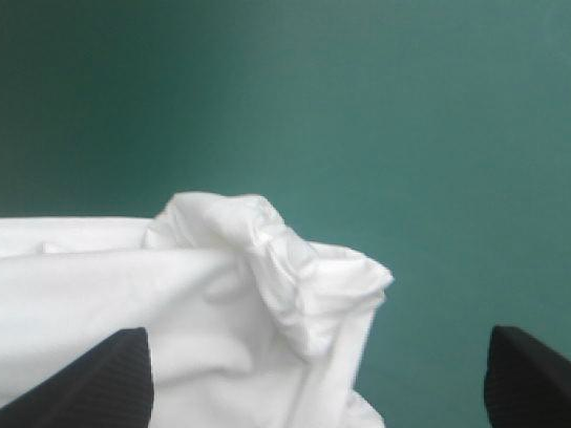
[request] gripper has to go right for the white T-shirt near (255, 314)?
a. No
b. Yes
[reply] a
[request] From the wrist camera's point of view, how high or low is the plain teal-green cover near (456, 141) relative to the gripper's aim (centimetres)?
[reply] 0.9 cm up.
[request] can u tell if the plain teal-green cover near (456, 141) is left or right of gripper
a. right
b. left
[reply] a
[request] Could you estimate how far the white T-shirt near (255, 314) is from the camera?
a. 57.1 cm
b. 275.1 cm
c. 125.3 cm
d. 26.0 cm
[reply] d
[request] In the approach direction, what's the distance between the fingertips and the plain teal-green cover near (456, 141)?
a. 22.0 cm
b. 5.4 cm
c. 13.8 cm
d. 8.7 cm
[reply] a
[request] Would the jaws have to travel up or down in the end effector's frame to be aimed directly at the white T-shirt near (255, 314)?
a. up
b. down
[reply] b
